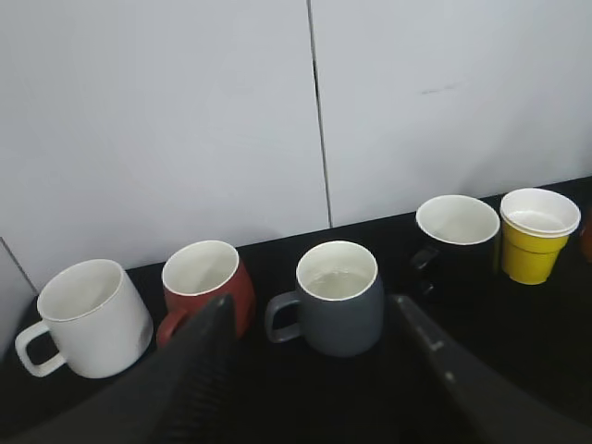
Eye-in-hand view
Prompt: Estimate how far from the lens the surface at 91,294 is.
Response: Depth: 49.6 centimetres.

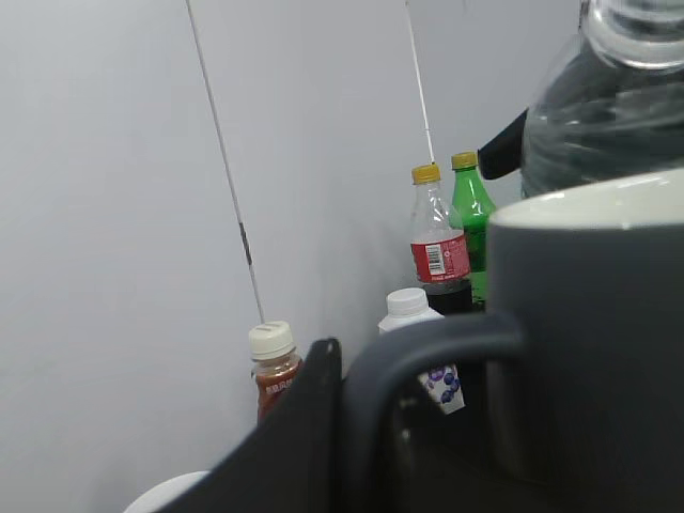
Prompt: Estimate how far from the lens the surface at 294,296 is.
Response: Depth: 59.9 centimetres.

